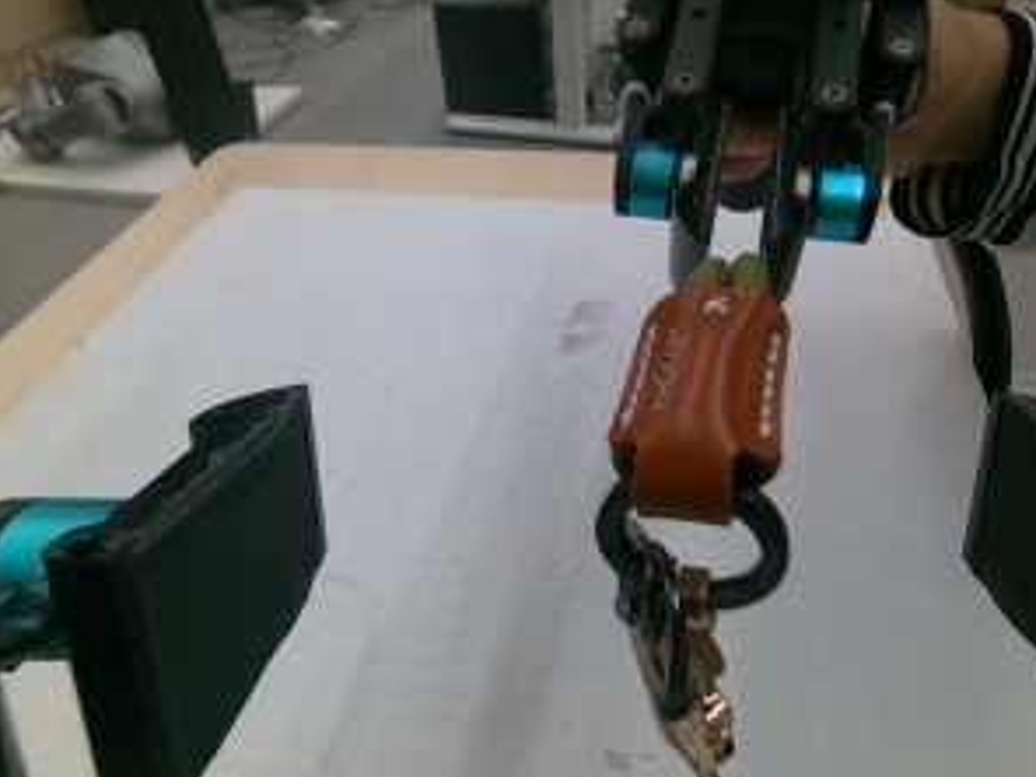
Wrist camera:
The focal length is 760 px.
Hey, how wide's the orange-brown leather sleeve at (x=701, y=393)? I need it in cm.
Around 2.2 cm across.
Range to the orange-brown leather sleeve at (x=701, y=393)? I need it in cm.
10.2 cm.
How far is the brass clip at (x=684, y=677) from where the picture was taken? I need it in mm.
Looks like 107 mm.
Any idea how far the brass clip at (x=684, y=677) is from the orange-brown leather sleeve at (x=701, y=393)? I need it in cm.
4.0 cm
